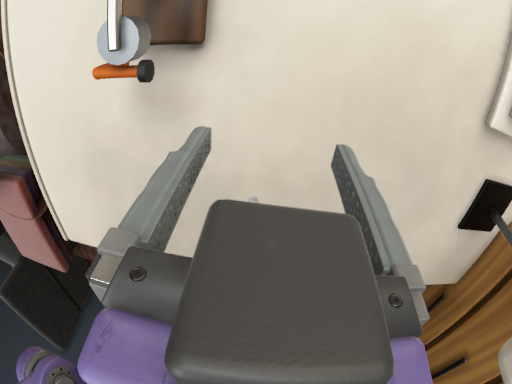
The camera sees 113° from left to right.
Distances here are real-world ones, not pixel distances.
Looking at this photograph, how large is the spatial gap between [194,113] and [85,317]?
232.0 cm

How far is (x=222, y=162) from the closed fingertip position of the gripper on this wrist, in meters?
0.210

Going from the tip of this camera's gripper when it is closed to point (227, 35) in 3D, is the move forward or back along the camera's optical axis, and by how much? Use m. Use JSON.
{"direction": "forward", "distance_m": 0.097}

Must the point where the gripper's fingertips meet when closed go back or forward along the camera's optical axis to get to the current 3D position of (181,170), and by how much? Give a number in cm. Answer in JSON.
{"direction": "back", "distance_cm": 4.9}

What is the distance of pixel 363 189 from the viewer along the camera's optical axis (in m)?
0.118

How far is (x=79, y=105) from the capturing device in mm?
321

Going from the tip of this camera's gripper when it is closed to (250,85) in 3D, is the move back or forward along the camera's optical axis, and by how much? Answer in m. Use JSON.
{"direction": "forward", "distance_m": 0.133}

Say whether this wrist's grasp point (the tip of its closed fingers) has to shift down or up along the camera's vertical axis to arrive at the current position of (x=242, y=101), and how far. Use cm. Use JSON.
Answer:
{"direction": "up", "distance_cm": 8.4}

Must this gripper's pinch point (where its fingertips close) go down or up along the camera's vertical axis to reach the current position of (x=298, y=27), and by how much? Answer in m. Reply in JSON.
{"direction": "up", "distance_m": 0.157}

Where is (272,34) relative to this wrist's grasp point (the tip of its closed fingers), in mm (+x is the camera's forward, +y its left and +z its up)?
(93, -8, 151)

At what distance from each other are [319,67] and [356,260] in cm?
29.1

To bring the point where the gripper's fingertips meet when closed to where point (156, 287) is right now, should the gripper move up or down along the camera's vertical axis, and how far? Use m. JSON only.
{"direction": "down", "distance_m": 0.053}

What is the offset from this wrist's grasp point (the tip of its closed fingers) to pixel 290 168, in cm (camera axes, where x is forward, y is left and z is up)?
(19.9, -3.8, 0.4)

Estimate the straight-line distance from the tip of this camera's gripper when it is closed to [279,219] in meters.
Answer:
0.123

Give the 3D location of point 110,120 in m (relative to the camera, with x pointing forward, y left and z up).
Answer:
(0.335, 0.218, 0.107)

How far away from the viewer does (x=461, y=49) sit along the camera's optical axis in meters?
0.228

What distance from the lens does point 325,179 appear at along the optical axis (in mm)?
370

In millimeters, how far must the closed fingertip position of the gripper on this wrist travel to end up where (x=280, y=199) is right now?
238

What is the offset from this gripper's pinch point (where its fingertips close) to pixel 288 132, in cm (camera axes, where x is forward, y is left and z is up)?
(16.6, -3.2, 4.8)

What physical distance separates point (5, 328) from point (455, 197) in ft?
10.291
